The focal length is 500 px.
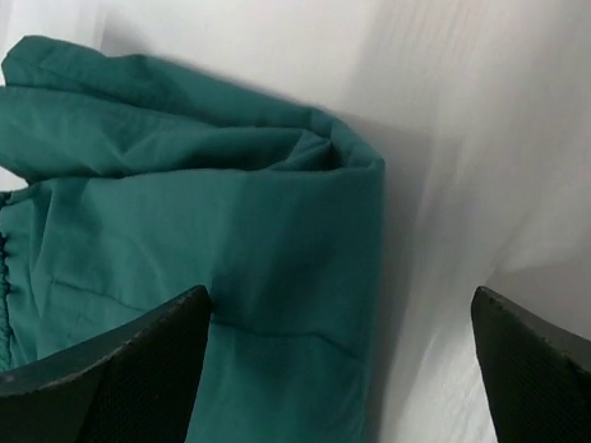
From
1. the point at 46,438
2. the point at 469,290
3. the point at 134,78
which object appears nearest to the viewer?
the point at 46,438

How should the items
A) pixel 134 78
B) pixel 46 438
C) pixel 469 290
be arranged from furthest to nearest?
pixel 134 78 → pixel 469 290 → pixel 46 438

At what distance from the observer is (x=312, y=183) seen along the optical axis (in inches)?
6.14

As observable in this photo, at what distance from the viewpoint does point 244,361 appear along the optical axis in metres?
0.172

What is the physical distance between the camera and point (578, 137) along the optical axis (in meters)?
0.133

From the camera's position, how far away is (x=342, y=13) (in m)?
0.188

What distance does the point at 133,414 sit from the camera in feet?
0.335

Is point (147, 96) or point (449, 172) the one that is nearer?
point (449, 172)

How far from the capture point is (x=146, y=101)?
0.222 m

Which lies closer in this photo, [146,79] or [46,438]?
[46,438]

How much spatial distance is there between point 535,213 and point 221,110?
5.12 inches

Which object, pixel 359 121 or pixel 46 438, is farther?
pixel 359 121

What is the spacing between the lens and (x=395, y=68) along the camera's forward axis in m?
0.172

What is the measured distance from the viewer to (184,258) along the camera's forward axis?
0.634ft

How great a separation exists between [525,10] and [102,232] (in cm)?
19.5

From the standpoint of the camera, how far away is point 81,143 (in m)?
0.212

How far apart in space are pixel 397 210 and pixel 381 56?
56mm

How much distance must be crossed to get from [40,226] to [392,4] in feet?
0.643

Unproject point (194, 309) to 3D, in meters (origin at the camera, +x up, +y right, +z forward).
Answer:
(-0.025, -0.029, 0.145)

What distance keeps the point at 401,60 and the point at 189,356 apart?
0.395 feet

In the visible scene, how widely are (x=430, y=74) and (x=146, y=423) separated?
0.134 m

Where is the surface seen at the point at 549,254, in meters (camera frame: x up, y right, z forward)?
(-0.010, 0.077, 0.139)

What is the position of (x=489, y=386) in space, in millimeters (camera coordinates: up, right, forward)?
(-45, 54, 129)
